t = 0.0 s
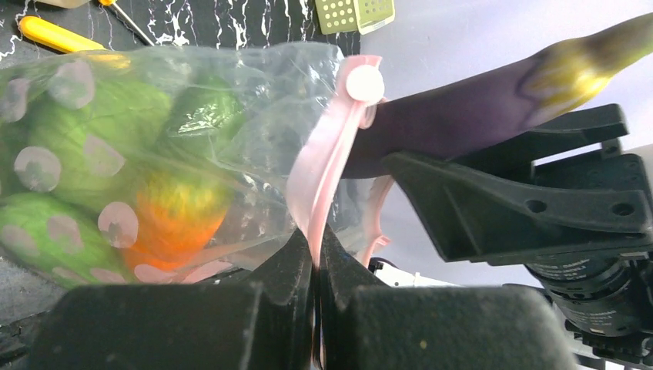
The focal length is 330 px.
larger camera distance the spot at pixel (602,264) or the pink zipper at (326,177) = the spot at pixel (602,264)
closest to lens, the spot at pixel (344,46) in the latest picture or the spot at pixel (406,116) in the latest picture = the spot at pixel (406,116) in the latest picture
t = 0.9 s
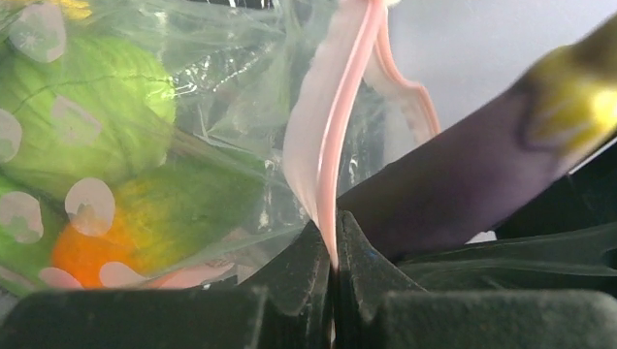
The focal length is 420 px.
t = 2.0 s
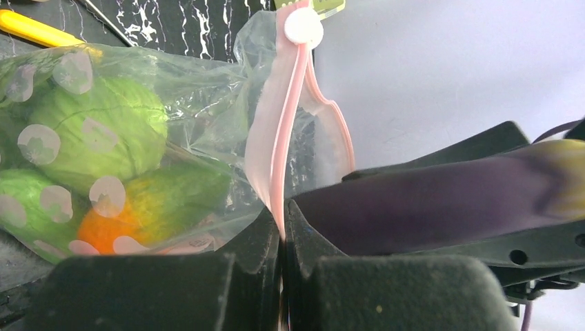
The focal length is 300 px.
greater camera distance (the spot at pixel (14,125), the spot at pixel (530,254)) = the spot at pixel (14,125)
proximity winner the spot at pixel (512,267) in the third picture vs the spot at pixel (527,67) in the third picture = the spot at pixel (512,267) in the third picture
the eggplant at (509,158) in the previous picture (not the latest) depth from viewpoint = 12.1 cm
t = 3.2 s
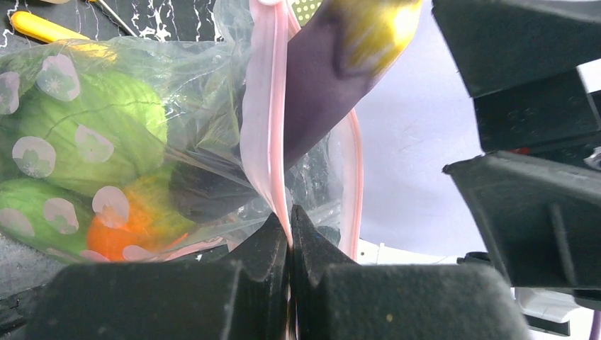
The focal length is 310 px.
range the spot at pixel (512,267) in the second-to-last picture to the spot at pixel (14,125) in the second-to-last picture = 35.5 cm
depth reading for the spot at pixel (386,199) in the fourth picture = 81.9 cm
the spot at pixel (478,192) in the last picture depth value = 9.9 cm
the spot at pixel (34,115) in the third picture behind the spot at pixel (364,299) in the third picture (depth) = 19.2 cm
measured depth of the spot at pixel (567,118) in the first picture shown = 19.6 cm
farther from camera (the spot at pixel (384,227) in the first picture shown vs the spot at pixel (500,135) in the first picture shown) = the spot at pixel (384,227) in the first picture shown
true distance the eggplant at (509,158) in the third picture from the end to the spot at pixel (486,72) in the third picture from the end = 69.8 cm
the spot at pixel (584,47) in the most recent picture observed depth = 14.3 cm
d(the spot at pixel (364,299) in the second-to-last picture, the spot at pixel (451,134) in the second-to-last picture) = 78.3 cm
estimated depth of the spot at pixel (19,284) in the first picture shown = 27.5 cm
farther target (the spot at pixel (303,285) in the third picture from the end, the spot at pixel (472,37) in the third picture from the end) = the spot at pixel (472,37) in the third picture from the end
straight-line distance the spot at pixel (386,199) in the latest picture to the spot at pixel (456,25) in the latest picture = 70.8 cm
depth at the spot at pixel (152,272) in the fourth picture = 3.3 cm
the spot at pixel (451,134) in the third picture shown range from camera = 70.6 cm
